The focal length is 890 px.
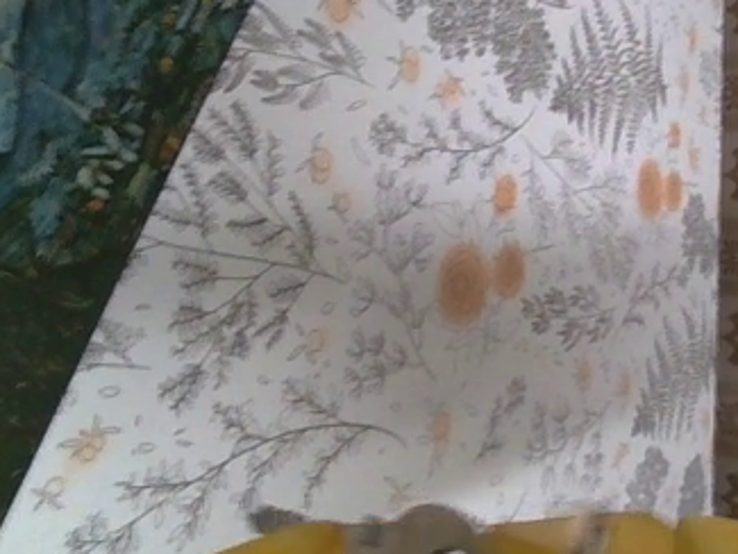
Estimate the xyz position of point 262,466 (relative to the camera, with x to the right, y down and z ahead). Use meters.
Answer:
(-0.037, 0.068, 0.332)

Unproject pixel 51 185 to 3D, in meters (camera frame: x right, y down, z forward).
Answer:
(-0.062, -0.018, 0.185)

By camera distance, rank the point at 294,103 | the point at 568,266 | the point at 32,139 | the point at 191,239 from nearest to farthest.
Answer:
1. the point at 32,139
2. the point at 191,239
3. the point at 294,103
4. the point at 568,266

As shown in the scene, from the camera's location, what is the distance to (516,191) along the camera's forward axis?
1.472ft

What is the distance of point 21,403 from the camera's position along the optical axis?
0.603ft

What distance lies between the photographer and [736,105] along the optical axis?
71.3cm

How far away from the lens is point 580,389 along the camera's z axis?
1.677 feet

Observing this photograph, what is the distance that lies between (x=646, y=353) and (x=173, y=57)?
1.481ft

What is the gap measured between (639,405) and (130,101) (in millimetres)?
458

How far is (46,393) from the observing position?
18.8cm

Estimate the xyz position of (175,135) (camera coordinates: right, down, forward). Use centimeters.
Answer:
(-4.3, -3.2, 20.6)

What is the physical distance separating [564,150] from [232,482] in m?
0.265

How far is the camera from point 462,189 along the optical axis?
0.414 m

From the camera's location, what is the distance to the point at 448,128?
0.402 metres

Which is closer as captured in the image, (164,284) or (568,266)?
(164,284)

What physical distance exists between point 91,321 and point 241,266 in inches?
4.98

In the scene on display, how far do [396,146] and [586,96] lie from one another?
0.176 m

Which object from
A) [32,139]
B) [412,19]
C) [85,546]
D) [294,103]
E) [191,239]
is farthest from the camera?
[412,19]

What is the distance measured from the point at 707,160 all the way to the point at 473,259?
12.43 inches

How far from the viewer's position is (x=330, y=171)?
349 mm

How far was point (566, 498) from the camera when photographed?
0.505m

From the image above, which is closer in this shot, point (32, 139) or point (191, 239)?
point (32, 139)

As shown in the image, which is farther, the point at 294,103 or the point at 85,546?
the point at 294,103
